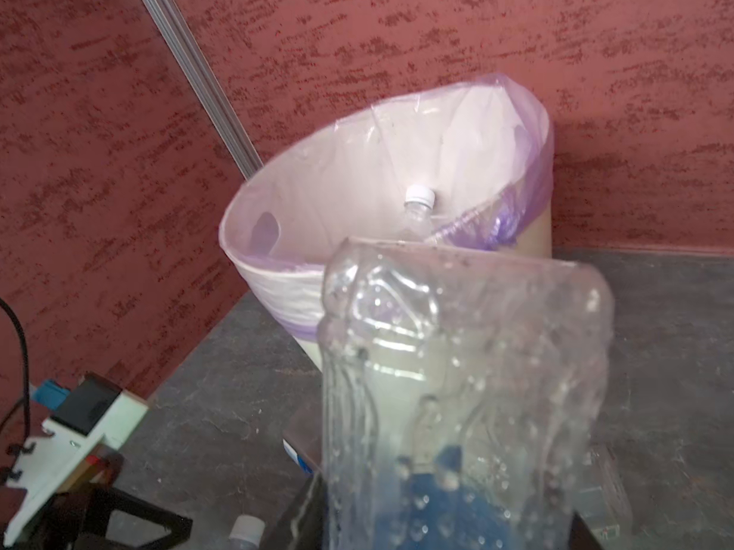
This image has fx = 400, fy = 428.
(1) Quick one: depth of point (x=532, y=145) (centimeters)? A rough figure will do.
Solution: It's roughly 24 cm from the lens.
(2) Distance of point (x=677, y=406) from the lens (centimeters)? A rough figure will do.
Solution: It's 37 cm away.
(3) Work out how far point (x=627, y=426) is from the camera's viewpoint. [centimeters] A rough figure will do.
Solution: Somewhere near 38 cm.
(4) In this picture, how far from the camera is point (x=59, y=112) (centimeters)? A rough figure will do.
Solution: Around 66 cm.
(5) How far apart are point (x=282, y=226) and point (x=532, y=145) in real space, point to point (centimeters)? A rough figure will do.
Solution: I'd say 25 cm.
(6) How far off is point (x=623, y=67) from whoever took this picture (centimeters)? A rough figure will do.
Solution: 42 cm or so.
